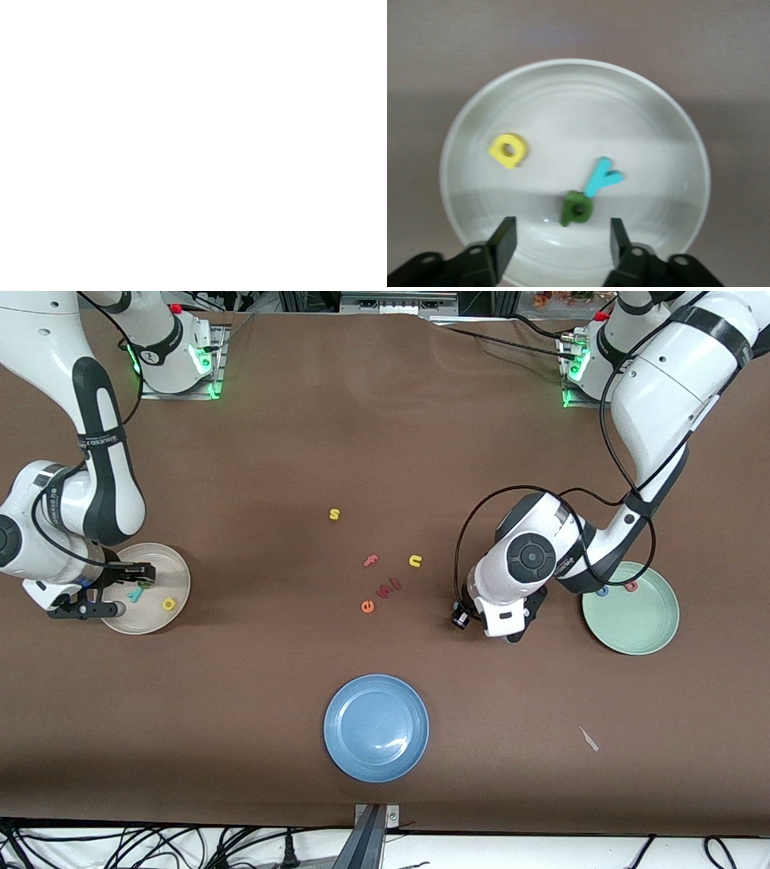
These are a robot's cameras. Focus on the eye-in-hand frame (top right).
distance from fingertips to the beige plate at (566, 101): 4 inches
